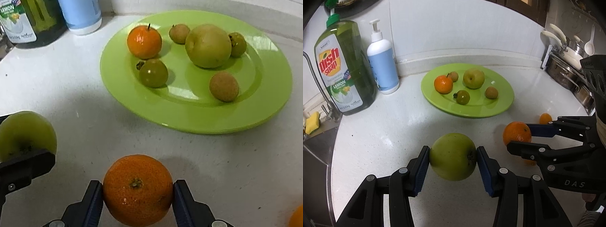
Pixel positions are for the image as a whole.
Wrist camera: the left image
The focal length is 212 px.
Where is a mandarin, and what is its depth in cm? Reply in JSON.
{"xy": [137, 190], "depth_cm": 10.3}
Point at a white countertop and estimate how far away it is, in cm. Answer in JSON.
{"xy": [38, 84], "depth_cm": 25.6}
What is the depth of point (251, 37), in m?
0.232
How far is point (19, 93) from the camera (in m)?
0.251
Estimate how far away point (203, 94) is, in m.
0.200
